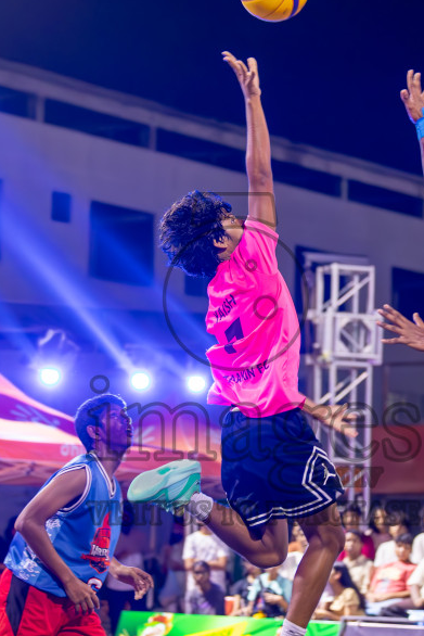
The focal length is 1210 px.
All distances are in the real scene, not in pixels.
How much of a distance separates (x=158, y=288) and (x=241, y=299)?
21.3 m

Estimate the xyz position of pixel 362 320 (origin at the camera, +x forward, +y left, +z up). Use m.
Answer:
(18.86, -2.35, -0.04)

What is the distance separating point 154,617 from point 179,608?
2506 millimetres

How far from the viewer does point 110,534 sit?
6.30 m

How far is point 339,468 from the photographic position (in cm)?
1805

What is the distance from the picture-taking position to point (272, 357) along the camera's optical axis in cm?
533

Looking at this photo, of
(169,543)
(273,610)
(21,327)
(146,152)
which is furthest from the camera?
(146,152)

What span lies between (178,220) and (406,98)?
1.46 m

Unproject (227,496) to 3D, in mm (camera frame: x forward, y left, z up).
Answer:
(5566, -70, -821)

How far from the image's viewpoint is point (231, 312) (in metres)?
5.42

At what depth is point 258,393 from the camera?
5.32 m

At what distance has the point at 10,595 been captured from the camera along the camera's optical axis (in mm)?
6085

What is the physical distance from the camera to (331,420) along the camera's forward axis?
205 inches

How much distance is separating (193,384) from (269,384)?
555 inches

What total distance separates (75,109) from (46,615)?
75.0ft

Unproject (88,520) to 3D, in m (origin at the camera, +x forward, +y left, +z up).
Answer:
(6.19, 0.63, -1.03)

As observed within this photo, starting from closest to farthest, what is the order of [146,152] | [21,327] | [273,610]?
[273,610] < [21,327] < [146,152]

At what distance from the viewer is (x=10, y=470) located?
16717 millimetres

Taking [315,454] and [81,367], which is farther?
[81,367]

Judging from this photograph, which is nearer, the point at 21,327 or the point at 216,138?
the point at 21,327

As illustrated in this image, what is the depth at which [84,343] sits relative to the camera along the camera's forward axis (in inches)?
740

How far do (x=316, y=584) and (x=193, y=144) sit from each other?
2500cm

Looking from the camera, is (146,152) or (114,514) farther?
(146,152)
